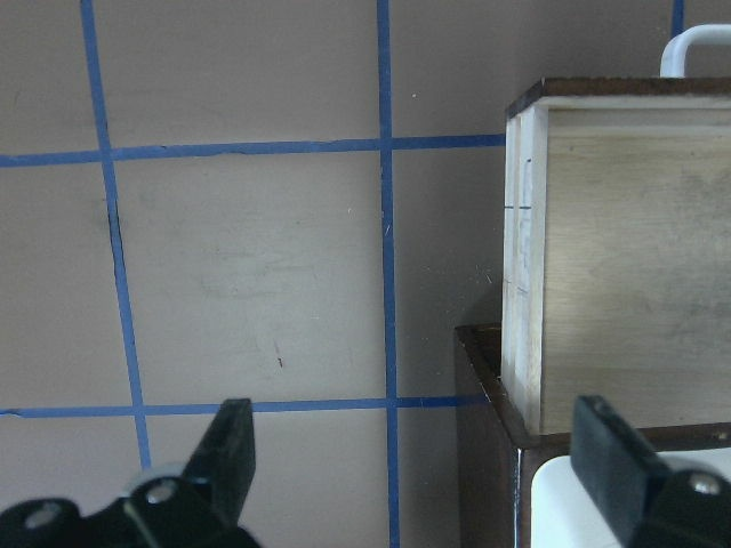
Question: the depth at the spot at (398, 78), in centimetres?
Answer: 44.0 cm

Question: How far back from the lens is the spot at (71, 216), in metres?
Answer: 0.464 m

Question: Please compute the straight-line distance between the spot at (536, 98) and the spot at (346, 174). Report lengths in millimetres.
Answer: 207 mm

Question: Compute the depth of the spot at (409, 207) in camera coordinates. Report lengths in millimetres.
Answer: 462 mm

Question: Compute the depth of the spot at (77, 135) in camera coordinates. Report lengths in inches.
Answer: 17.7 in

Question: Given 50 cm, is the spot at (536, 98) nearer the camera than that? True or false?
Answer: True

